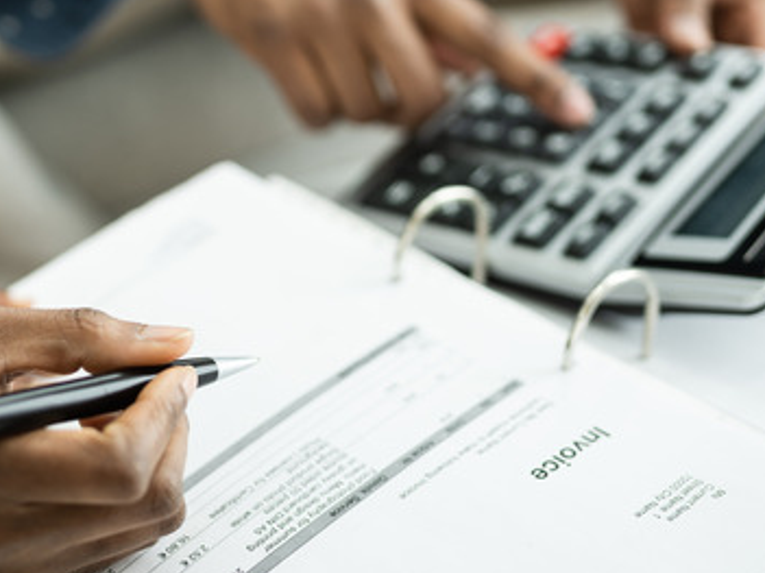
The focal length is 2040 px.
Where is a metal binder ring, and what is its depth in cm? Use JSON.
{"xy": [602, 295], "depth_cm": 63.7}
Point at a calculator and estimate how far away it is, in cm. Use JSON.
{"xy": [661, 168], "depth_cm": 71.9}
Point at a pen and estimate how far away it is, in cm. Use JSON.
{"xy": [44, 406], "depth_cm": 52.9}
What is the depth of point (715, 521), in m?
0.56
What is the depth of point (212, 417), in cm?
60.2
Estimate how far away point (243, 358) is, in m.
0.61
